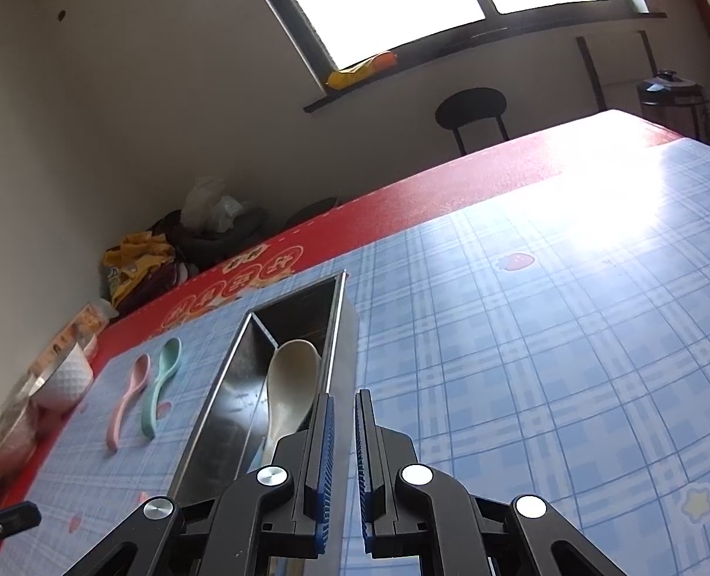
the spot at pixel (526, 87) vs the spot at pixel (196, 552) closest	The spot at pixel (196, 552).
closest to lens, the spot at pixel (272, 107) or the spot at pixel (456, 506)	The spot at pixel (456, 506).
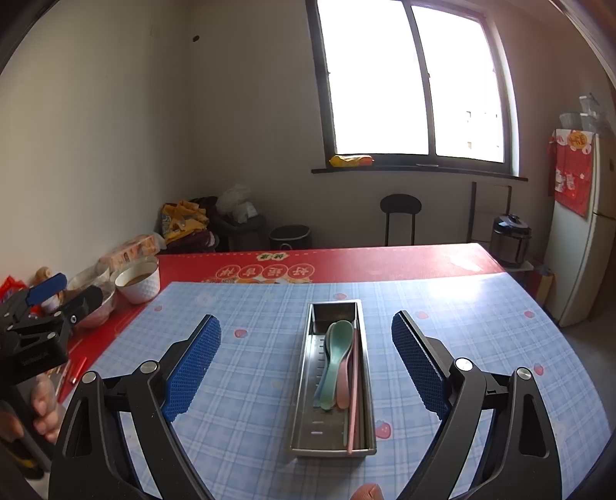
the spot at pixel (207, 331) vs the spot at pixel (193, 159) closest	The spot at pixel (207, 331).
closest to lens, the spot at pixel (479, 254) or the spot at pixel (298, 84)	The spot at pixel (479, 254).
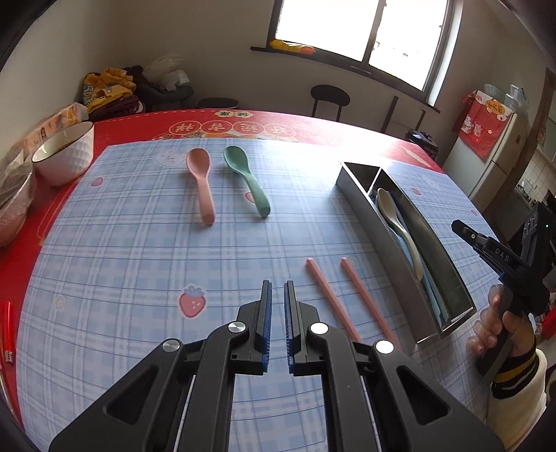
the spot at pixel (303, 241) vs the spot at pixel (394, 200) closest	The spot at pixel (303, 241).
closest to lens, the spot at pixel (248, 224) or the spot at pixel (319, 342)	The spot at pixel (319, 342).
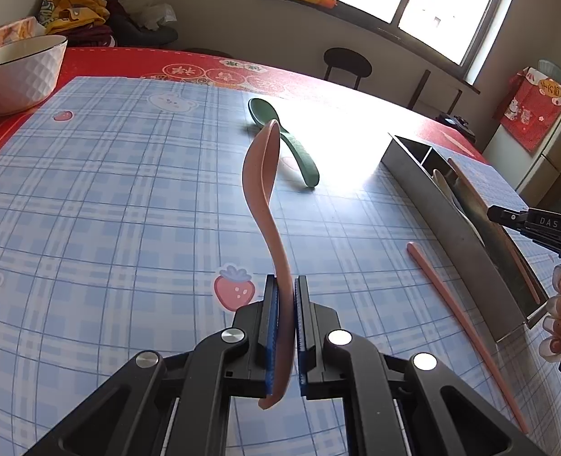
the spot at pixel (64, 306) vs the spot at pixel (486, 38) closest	The spot at pixel (64, 306).
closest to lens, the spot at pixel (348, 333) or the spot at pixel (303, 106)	The spot at pixel (348, 333).
